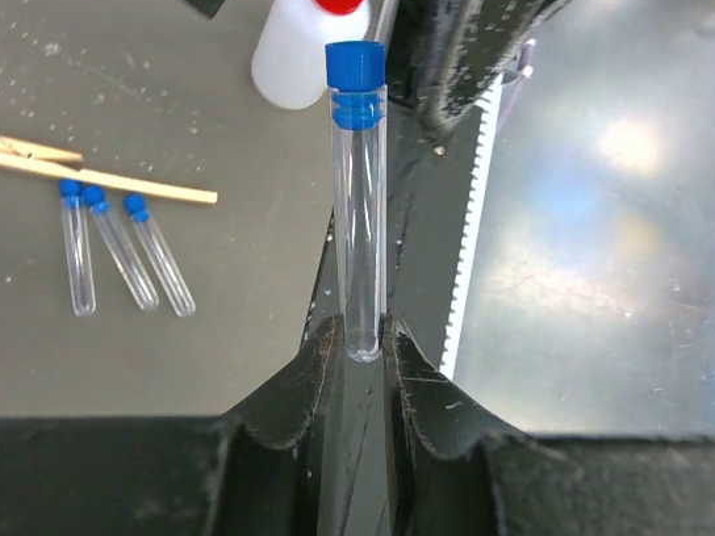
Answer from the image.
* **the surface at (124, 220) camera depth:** 34.3 centimeters
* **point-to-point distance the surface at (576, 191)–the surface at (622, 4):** 23.7 centimeters
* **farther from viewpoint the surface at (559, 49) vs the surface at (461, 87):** the surface at (559, 49)
